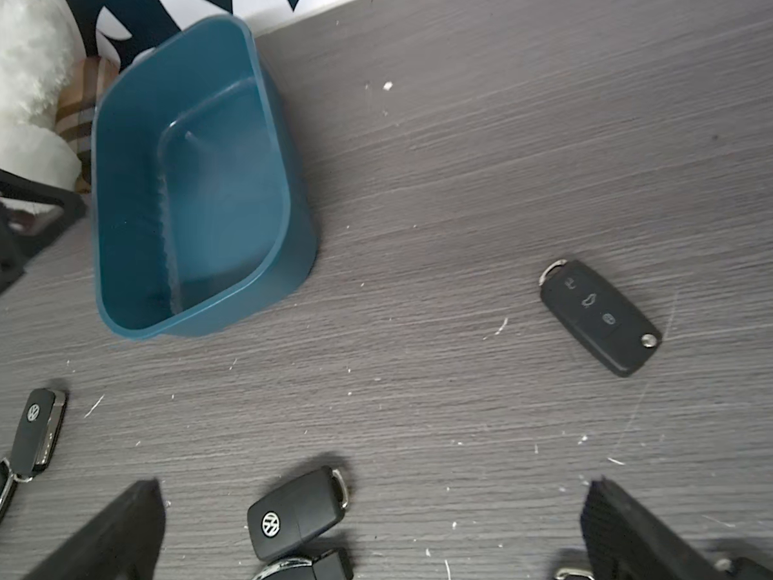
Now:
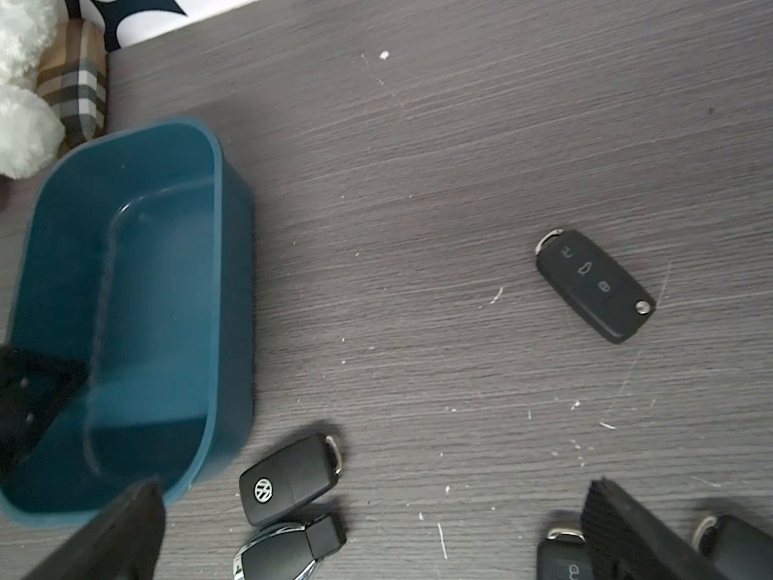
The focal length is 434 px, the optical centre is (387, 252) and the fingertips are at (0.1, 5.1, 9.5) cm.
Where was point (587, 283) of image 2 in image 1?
[591, 315]
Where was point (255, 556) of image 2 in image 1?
out of view
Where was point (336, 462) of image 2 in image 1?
[342, 496]
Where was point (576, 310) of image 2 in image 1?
[581, 341]
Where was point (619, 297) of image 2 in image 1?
[624, 330]
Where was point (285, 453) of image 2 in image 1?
[292, 486]
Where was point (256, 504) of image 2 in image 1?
[264, 538]
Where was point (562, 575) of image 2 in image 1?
out of view
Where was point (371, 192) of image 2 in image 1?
[376, 222]
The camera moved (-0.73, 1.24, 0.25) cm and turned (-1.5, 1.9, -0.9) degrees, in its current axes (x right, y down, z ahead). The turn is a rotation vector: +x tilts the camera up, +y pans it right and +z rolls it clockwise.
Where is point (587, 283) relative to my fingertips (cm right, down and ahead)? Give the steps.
Same point in image 1: (591, 315)
Lens distortion: small, but non-square pixels can throw off triangulation
Depth by eye: about 25.3 cm
Right of the camera = (x - centre x) * depth / focal length = (587 - 387) * 25.3 / 434 = 11.7 cm
Down from the camera = (y - centre y) * depth / focal length = (283 - 252) * 25.3 / 434 = 1.8 cm
Offset = (right, down, depth) - fingertips = (11.7, 1.8, 25.3) - (0.1, 5.1, 9.5) = (11.6, -3.3, 15.8) cm
Would the fingertips close on that exact spot? no
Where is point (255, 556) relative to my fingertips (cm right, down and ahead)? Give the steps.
Same point in image 1: out of view, so can't triangulate
Depth by eye: about 26.5 cm
Right of the camera: about -8.0 cm
Down from the camera: about 17.3 cm
Offset = (right, down, depth) - fingertips = (-8.0, 17.3, 26.5) - (0.1, 5.1, 9.5) = (-8.1, 12.2, 17.0) cm
Would the fingertips close on that exact spot? no
